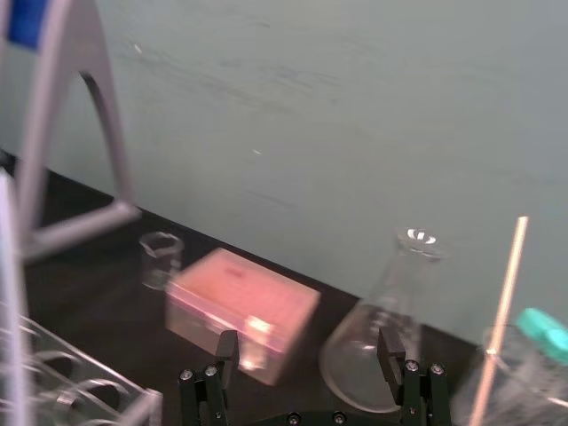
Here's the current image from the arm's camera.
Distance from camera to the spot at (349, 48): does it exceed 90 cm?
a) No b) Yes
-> a)
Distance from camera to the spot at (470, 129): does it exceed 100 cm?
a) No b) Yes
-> a)
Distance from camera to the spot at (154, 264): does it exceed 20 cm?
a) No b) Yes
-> b)
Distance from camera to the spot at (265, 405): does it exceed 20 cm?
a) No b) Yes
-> b)
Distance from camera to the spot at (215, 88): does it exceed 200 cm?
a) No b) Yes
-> a)
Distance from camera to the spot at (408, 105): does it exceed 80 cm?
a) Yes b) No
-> b)
